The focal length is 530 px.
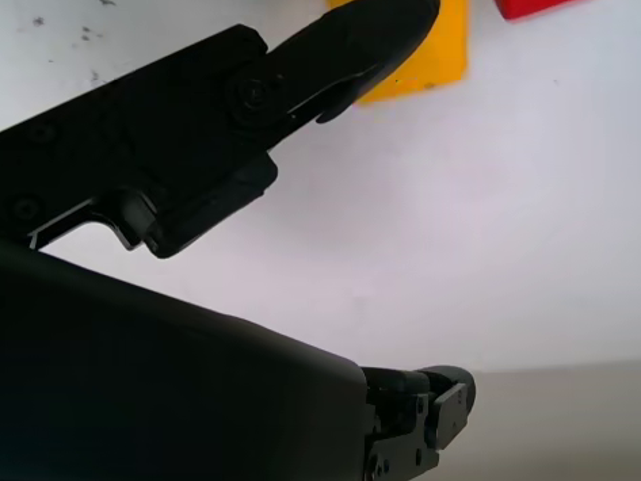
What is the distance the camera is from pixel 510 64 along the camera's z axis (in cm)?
26.9

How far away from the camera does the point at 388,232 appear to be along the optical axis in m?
0.389

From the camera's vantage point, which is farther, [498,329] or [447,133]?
[498,329]

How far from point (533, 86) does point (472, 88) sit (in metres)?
0.034

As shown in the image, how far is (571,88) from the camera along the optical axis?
28.9 cm

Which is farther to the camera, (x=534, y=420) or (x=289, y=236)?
(x=534, y=420)

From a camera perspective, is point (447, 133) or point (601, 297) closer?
point (447, 133)

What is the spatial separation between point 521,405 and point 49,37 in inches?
34.11

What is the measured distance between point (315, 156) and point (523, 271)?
0.262 m

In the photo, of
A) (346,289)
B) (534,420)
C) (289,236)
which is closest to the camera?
(289,236)

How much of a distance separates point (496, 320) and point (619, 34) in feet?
1.185

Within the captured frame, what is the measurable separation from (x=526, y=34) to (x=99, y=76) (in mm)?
203

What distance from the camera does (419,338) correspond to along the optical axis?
0.577m

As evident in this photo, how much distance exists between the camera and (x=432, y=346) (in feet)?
1.993

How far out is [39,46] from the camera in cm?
22.7

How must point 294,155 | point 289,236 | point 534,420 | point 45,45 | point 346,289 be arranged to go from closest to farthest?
point 45,45 < point 294,155 < point 289,236 < point 346,289 < point 534,420

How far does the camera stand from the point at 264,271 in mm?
415

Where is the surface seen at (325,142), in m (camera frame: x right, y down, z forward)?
(0.003, -0.055, 0.301)

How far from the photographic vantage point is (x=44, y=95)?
249mm

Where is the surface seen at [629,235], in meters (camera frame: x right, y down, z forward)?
(0.258, -0.005, 0.441)

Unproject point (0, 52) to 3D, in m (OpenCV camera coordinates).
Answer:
(-0.138, -0.081, 0.227)

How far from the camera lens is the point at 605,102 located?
30.1 centimetres

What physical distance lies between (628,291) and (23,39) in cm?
56.5
